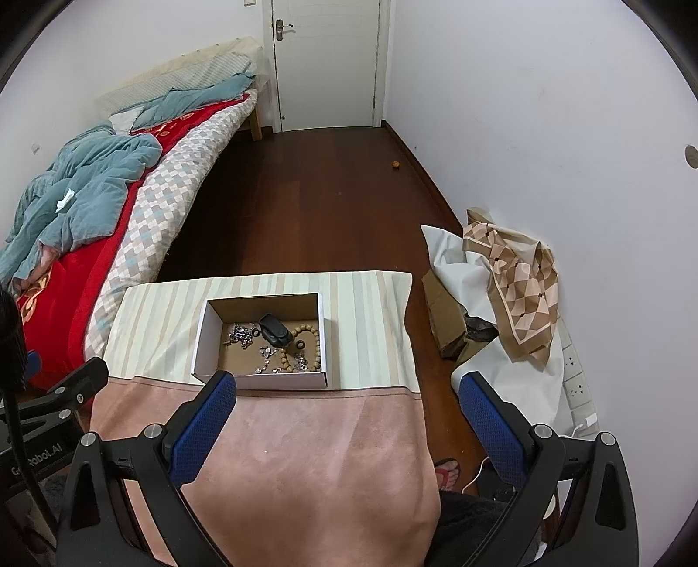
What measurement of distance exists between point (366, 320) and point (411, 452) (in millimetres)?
221

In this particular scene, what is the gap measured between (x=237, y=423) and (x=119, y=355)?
0.963ft

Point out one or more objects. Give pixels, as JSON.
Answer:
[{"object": "power strip", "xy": [576, 380]}, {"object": "beads", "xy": [315, 349]}]

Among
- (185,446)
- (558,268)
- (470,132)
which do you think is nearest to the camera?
(185,446)

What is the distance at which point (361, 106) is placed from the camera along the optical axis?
1853 millimetres

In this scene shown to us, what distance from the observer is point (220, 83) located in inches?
49.91

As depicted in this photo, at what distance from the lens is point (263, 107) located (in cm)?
172.7

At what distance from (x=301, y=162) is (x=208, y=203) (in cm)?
66.8

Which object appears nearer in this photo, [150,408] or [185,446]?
[185,446]

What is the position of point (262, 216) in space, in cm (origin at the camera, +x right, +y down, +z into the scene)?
(-42.7, -40.6, 127.1)

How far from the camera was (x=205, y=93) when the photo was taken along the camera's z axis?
120.0 centimetres

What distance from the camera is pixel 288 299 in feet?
1.26

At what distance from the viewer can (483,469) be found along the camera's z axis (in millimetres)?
622

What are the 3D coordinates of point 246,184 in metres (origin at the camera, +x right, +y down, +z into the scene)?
(-0.610, -0.682, 1.454)

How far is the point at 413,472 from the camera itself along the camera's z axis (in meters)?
0.30

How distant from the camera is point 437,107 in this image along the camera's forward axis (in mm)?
1084

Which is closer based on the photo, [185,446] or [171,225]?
[185,446]

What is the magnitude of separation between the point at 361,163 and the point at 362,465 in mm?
1696
